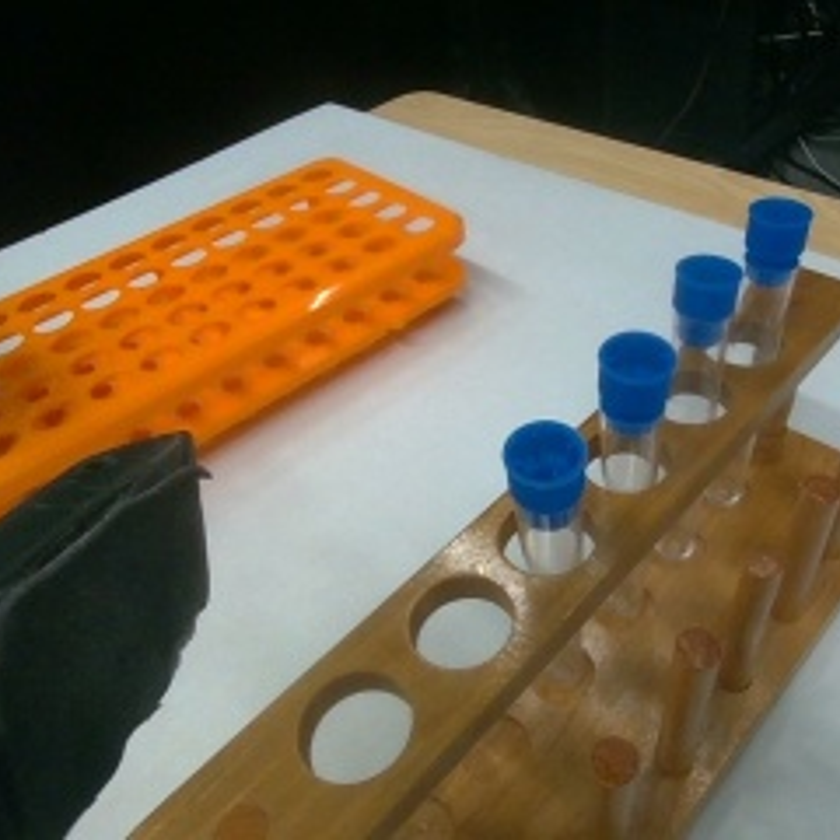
**Question:** To reach the orange rack at pixel 166,341, which way would the blue cap at pixel 638,358 need to slide across the image, right or left?
**Answer:** Left.

**Question:** Would a 2.5 cm gap between the fingers be wide enough for the blue cap at pixel 638,358? Yes or no?
**Answer:** Yes.

**Question:** Toward the orange rack at pixel 166,341: does the blue cap at pixel 638,358 go closer to the camera or farther from the camera?
**Answer:** Farther.

